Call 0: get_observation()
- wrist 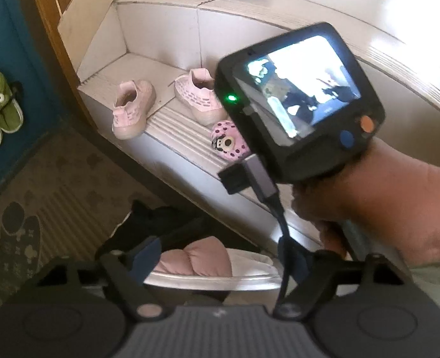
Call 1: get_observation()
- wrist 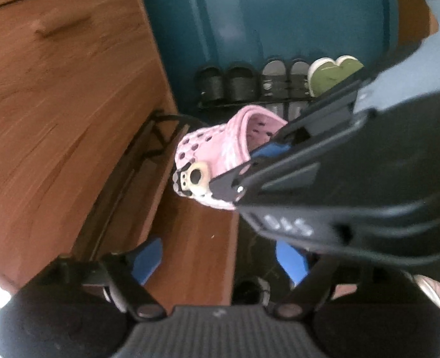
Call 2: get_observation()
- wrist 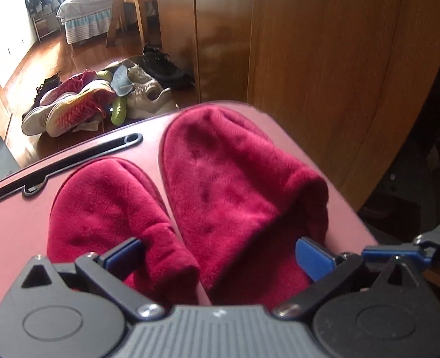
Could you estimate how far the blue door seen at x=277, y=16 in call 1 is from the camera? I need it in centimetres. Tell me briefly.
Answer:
Looks like 64.2 cm.
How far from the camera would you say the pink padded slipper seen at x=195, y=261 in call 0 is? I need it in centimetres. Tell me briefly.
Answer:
It's about 35.6 cm away.
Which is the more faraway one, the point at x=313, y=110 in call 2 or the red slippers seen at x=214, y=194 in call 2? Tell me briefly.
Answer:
The point at x=313, y=110 in call 2 is further.
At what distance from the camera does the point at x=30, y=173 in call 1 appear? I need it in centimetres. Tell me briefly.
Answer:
20.0 cm, roughly.
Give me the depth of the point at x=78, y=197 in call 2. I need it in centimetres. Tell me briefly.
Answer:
Depth: 16.7 cm.
